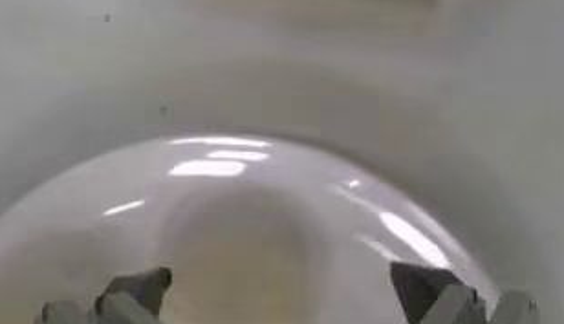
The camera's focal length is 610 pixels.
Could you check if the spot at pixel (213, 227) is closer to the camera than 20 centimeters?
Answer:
nope
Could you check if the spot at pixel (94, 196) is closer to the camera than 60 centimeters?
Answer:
yep
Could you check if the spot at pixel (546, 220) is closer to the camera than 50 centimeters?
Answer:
yep
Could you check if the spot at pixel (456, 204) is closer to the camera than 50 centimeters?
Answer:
yep
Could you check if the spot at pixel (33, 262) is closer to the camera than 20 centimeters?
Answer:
nope
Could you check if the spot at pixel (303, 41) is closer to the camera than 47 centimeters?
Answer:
yep
